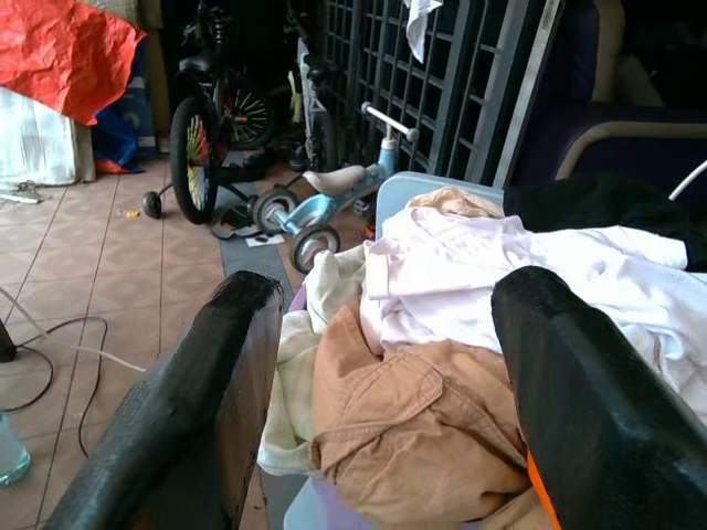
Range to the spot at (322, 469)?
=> About 0.261 m
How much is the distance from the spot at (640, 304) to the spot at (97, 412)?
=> About 1.051 m
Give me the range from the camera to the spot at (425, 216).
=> About 0.443 m
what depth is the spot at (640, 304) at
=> About 0.272 m
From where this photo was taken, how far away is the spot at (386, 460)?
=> About 0.243 m
